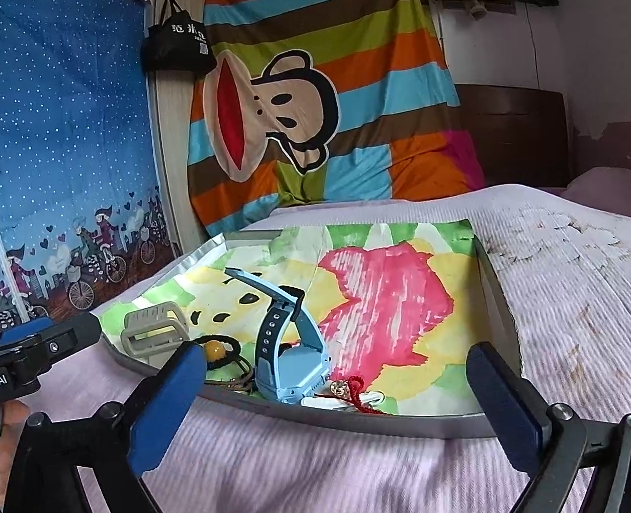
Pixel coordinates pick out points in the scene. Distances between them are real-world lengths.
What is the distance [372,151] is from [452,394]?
1.205 meters

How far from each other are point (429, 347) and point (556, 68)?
177.3 cm

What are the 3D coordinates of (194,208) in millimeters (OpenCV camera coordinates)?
(-592, -230, 1414)

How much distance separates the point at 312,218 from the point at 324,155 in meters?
0.936

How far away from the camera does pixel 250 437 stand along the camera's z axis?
17.3 centimetres

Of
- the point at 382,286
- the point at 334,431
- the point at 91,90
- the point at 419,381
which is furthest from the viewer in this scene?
the point at 91,90

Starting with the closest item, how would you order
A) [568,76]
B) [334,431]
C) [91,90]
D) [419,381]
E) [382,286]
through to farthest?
[334,431] < [419,381] < [382,286] < [91,90] < [568,76]

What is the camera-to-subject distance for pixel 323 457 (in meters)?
0.154

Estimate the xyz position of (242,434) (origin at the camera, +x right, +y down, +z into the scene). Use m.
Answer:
(-0.050, 0.117, 0.176)

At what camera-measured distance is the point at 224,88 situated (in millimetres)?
1304

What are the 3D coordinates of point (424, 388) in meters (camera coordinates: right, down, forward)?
(0.075, 0.093, 0.193)

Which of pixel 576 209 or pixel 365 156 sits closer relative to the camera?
pixel 576 209

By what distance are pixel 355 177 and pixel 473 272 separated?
3.180ft

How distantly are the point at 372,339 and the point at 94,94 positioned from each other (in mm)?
1138

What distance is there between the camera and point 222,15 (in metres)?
1.256

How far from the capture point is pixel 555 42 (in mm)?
968

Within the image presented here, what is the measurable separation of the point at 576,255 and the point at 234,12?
185.4 cm

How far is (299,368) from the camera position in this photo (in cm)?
20.7

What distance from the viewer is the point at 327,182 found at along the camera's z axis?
4.068 feet

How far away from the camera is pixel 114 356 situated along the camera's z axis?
9.41 inches

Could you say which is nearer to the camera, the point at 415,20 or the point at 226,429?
the point at 226,429

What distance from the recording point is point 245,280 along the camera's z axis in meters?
0.180
